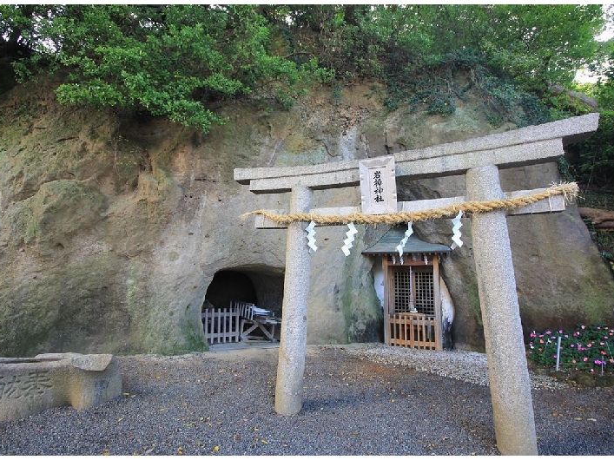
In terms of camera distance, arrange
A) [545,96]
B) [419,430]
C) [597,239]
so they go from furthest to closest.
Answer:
[545,96], [597,239], [419,430]

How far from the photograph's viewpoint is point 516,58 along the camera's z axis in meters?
9.95

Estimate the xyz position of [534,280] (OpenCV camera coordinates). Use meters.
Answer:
(5.39, 1.20, 8.63)

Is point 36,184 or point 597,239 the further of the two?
point 597,239

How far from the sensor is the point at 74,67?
26.6ft

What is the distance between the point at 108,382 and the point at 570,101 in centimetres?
1320

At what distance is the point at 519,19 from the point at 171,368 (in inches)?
540

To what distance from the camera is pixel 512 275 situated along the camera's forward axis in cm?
373

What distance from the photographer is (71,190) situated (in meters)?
7.06

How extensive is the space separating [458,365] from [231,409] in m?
4.74

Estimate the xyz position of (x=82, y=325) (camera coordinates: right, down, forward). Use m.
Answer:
(-4.28, 1.82, 6.74)

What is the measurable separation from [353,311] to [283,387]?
5.73 meters

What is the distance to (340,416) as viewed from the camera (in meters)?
4.33

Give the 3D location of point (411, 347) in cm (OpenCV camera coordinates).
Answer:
(275, 311, 955)

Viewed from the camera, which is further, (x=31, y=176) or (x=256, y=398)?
(x=31, y=176)

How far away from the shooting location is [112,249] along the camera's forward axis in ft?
23.8

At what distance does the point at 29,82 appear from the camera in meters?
8.11

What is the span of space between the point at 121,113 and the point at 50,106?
67.7 inches

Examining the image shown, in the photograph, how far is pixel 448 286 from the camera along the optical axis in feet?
31.8

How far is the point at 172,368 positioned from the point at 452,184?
8076 mm

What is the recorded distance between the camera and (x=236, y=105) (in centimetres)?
884

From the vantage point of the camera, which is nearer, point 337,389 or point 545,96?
point 337,389

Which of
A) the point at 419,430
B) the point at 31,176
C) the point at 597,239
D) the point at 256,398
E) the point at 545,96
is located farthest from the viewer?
the point at 545,96
